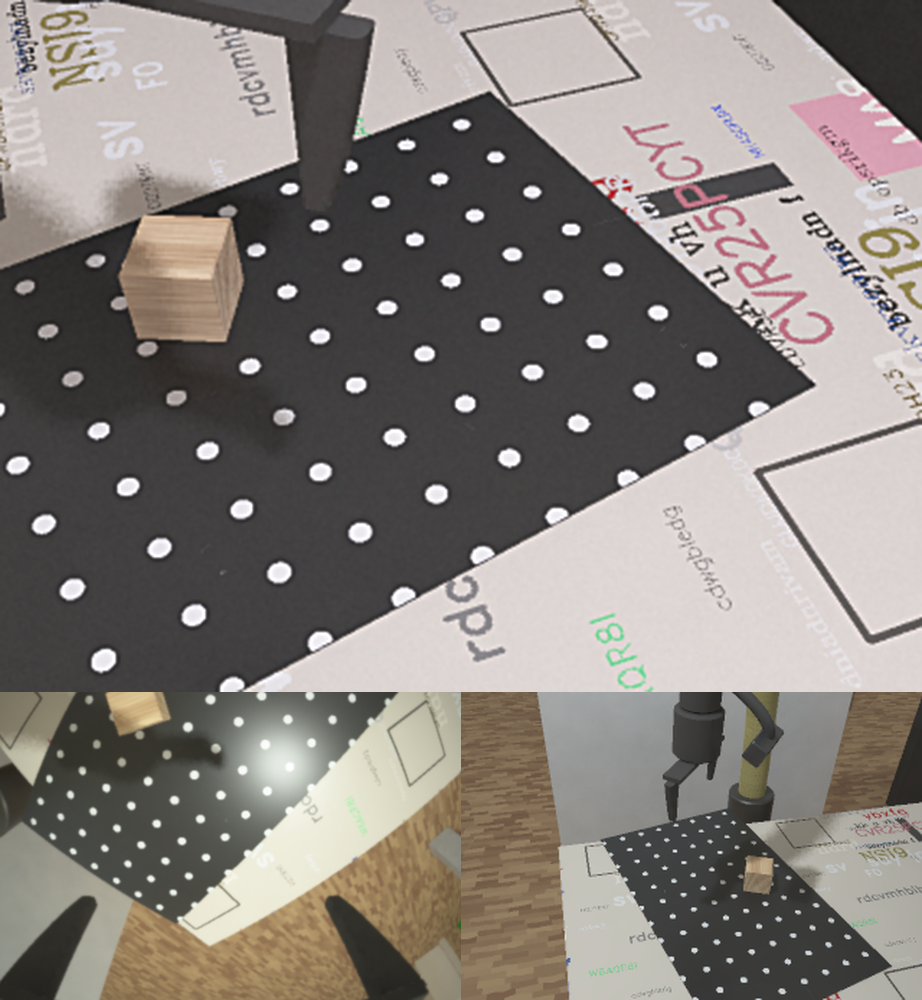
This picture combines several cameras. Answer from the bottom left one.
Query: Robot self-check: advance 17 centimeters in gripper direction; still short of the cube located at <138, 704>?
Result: Nope.
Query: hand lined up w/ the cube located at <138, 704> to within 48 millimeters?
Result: Nope.
